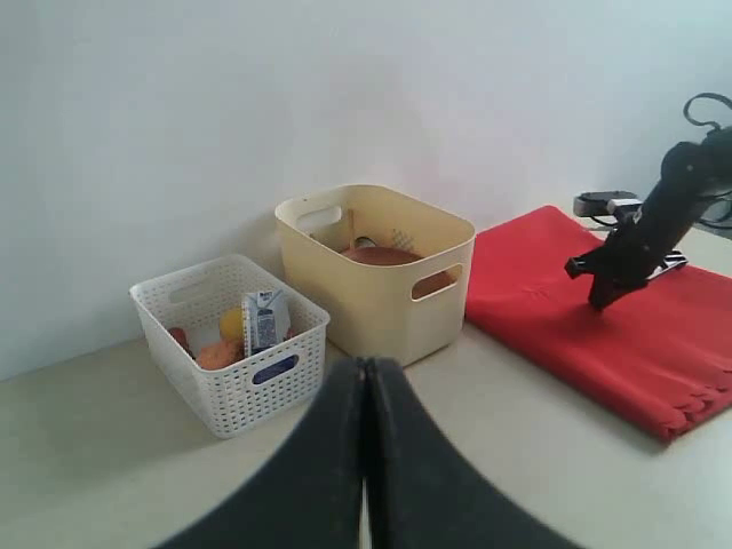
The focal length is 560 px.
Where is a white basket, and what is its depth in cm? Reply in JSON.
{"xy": [189, 297], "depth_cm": 70.3}
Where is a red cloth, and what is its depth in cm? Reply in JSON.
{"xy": [652, 357], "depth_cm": 64.4}
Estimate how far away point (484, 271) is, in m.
0.838
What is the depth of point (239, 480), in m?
0.508
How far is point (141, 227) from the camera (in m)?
0.661
